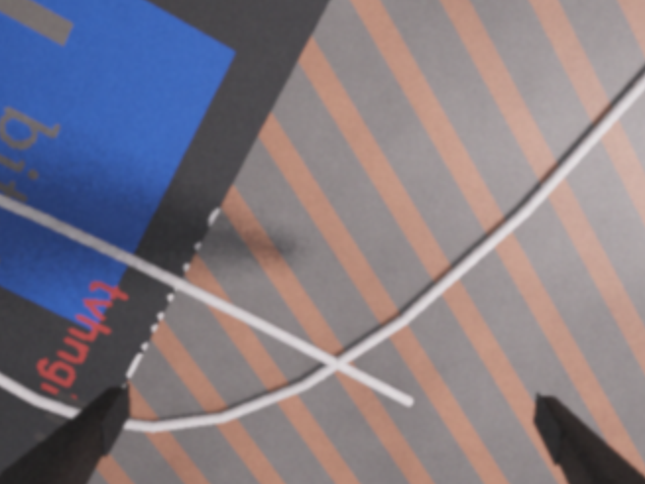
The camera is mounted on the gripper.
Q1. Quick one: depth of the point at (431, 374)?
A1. 26.4 centimeters

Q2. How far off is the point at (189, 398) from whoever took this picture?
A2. 26.9 centimeters

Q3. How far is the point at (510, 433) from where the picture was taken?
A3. 27.0 centimeters

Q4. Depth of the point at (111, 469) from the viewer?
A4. 27.9 centimeters

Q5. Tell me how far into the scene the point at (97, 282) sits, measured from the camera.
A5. 25.6 centimeters

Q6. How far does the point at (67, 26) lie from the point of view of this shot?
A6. 23.0 centimeters

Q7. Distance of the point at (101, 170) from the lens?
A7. 24.4 centimeters

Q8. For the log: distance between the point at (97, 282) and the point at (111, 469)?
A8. 8.0 centimeters

